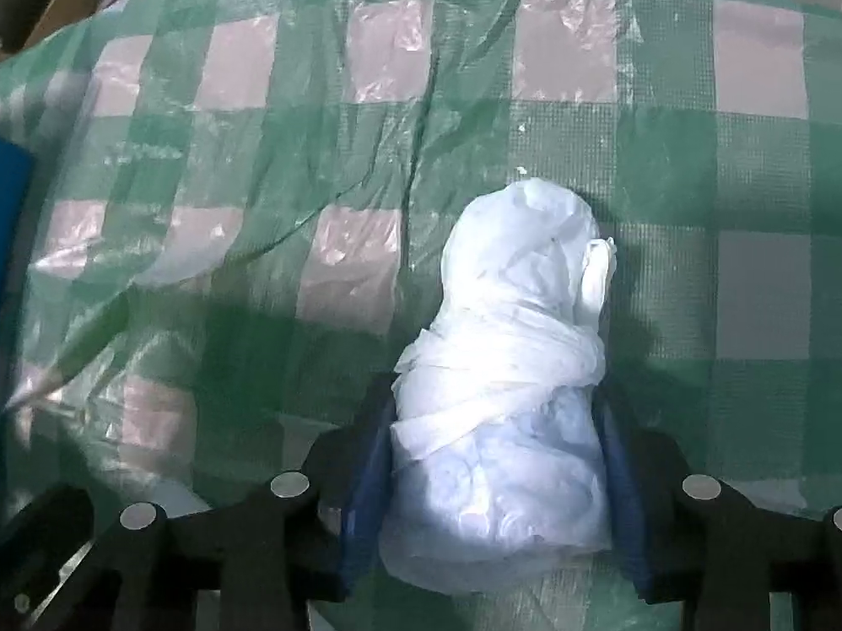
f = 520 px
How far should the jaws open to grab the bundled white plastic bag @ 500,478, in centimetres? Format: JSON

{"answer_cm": 3.9}

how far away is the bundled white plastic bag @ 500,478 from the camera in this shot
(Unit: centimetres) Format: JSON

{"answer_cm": 8.5}

